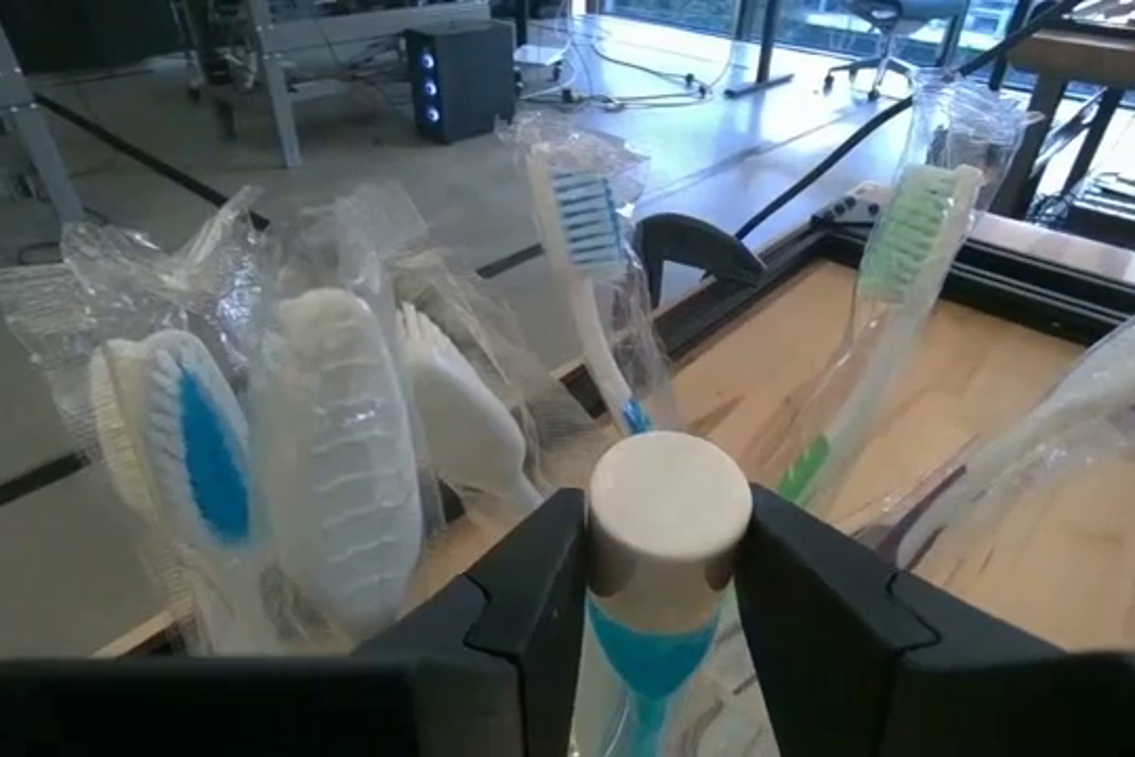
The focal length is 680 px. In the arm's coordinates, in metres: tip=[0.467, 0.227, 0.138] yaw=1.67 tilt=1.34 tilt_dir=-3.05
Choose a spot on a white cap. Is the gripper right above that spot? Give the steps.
White cap: at (665, 505)
Going straight down, the gripper lands at: (664, 503)
Offset right in the picture ≈ -0.002 m
Offset up in the picture ≈ -0.015 m
Picture right, in the arm's axes = (cos(yaw), sin(yaw)) = (cos(1.67), sin(1.67)) = (-0.099, 0.995)
Picture up, in the arm's axes = (-sin(yaw), cos(yaw)) = (-0.995, -0.099)
Move = offset right · picture right + offset up · picture up = -0.002 · (-0.099, 0.995) + (-0.015) · (-0.995, -0.099) = (0.015, -0.001) m
Goal = tip + move = (0.467, 0.227) + (0.015, -0.001) = (0.482, 0.226) m
Distance to move = √(0.015² + (-0.001)²) = 0.015 m
Lined up (within 0.02 m)? 0.015 < 0.02, so yes
